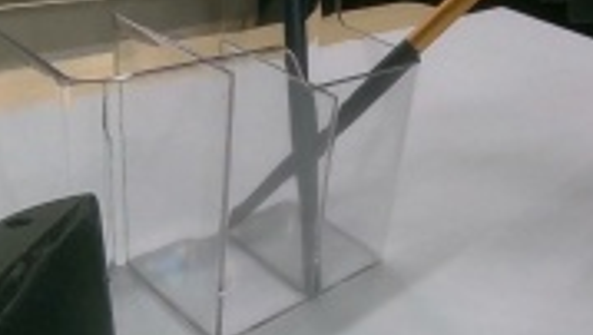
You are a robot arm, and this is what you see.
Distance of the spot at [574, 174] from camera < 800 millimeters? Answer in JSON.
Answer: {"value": true}
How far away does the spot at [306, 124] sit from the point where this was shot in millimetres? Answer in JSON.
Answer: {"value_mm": 215}
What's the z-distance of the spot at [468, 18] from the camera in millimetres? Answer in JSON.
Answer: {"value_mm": 605}
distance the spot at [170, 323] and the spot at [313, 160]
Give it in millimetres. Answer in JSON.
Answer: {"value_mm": 64}
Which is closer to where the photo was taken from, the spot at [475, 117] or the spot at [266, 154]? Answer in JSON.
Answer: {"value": "spot at [266, 154]"}
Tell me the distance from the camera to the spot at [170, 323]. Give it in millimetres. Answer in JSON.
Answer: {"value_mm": 212}
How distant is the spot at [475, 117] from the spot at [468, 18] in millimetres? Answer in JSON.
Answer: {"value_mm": 210}
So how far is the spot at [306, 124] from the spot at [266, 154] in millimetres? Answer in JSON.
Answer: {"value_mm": 16}
